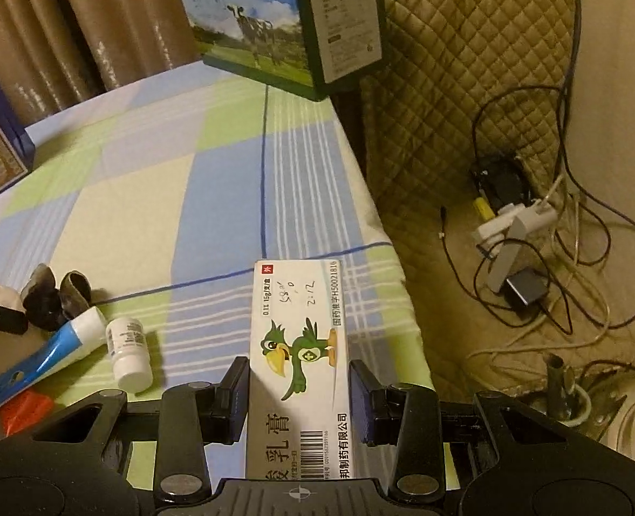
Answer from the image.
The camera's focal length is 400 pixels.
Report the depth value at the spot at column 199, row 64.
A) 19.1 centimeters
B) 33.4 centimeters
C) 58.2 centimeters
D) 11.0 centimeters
C
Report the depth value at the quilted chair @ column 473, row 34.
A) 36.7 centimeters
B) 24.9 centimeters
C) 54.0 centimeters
C
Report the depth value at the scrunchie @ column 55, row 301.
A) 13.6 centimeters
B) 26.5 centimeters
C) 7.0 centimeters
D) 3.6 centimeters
B
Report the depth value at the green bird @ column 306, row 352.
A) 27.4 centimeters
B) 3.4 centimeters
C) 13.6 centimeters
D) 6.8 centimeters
C
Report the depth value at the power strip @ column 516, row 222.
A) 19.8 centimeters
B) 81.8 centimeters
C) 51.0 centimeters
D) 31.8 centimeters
C
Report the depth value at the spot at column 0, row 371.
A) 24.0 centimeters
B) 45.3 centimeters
A
